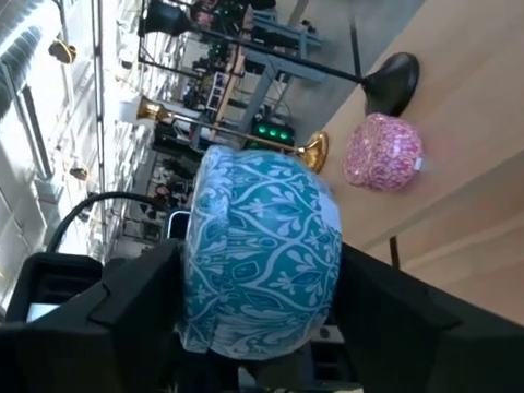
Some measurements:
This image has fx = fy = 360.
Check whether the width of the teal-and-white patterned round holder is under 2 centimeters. No.
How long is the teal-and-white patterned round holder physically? 6.0 centimeters.
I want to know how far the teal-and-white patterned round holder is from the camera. 8.5 centimeters.
